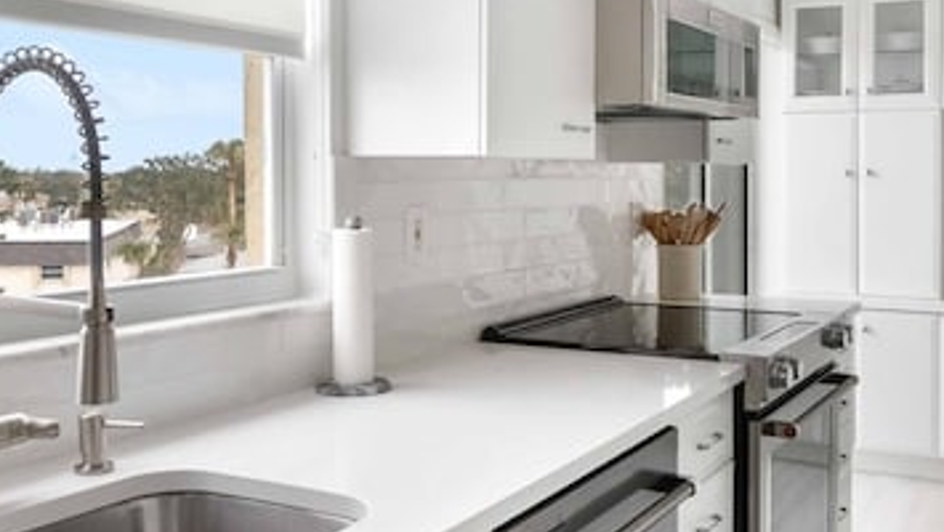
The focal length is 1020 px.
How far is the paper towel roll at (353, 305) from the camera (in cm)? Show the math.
Edge pixels: (353, 221), (353, 388)
Actual size ≈ 32.8 cm
Size in pixels = 388 − 221 = 167 px
Distance from the camera = focal length × actual size ÷ size in pixels = 1020 × 32.8 ÷ 167 = 200.3 cm
